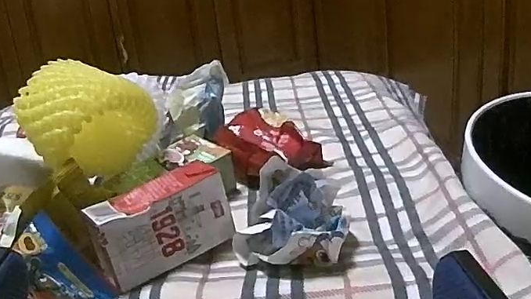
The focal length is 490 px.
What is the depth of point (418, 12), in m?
1.032
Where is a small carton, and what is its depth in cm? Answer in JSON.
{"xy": [172, 218], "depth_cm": 27.5}
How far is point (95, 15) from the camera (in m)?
1.540
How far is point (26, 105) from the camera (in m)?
0.290
